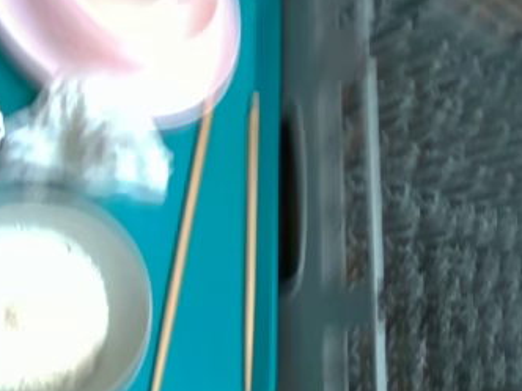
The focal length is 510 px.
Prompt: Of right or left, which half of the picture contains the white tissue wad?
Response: Left.

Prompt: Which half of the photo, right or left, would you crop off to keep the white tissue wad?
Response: Right.

